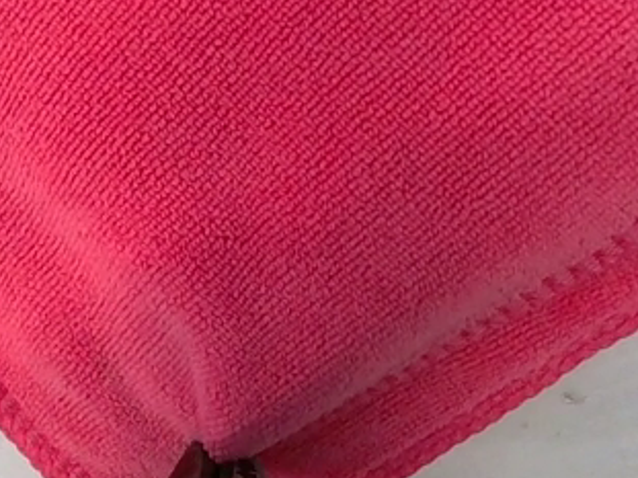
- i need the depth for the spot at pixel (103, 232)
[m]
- ~0.121 m
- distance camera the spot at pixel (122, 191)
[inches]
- ~4.7 in
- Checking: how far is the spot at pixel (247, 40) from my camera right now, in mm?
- ~110 mm
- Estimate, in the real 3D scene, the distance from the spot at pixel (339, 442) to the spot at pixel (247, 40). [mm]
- ~70 mm
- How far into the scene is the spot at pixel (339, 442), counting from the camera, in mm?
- ~138 mm
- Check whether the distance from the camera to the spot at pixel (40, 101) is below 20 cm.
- yes
